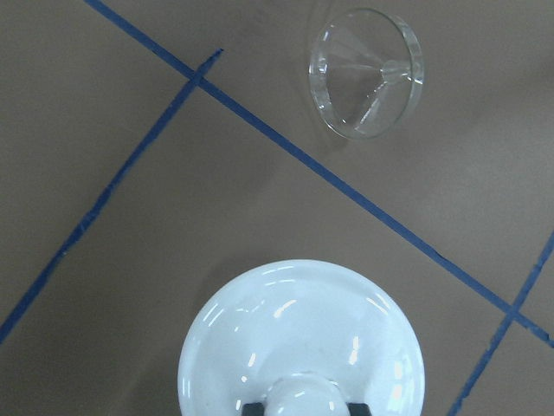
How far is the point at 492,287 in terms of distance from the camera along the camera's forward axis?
41.3 cm

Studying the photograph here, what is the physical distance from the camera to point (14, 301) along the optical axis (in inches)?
14.46

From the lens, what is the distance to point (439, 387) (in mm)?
401

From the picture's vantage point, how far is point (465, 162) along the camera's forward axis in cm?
41.9

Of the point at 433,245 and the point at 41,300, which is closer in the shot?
the point at 41,300

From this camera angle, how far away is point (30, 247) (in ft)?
1.220

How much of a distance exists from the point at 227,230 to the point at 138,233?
0.274 ft

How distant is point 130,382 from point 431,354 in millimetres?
294

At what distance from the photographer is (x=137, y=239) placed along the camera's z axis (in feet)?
1.253

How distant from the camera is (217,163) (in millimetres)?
394

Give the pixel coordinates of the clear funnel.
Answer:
[369,74]

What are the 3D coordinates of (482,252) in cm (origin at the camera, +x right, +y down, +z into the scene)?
(21.2, 4.4, 41.5)

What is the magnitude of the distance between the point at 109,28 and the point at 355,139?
0.267m

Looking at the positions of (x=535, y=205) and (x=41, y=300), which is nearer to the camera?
(x=41, y=300)

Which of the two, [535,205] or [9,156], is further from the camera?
[535,205]

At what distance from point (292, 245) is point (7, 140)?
28.8 cm

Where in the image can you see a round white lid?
(304,337)

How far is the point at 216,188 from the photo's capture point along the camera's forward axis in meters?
0.393

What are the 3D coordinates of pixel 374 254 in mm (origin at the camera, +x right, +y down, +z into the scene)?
(98, 45, 404)
